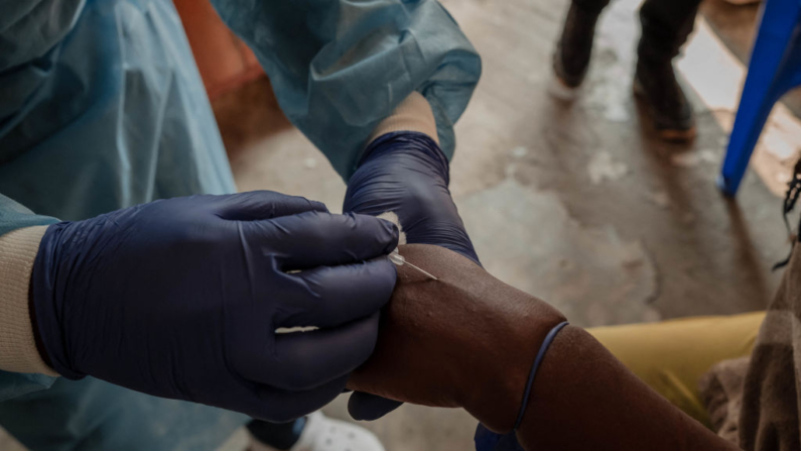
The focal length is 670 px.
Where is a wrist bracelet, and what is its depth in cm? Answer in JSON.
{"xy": [534, 369], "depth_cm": 33.0}
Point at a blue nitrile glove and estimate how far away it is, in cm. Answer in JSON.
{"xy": [216, 301], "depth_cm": 32.6}
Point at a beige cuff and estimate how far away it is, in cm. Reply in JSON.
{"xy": [409, 118], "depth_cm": 45.7}
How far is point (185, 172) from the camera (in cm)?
48.2
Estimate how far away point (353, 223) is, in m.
0.353
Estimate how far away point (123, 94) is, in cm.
43.5
